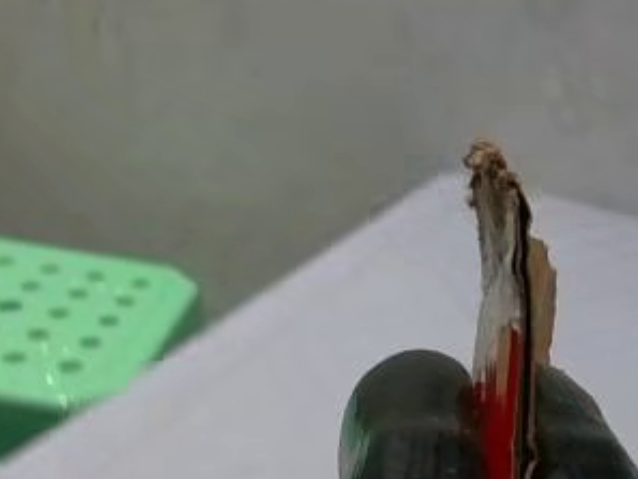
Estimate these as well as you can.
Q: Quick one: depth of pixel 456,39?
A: The depth of pixel 456,39 is 80.6 centimeters.
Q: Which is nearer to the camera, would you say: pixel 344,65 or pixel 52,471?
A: Between pixel 344,65 and pixel 52,471, the one more in the foreground is pixel 52,471.
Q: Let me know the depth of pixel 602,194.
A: Pixel 602,194 has a depth from the camera of 80.1 centimeters.
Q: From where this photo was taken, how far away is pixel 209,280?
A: From the viewpoint of this photo, pixel 209,280 is 88.8 centimeters away.
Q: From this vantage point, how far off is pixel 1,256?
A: From where the picture was taken, pixel 1,256 is about 79.3 centimeters away.
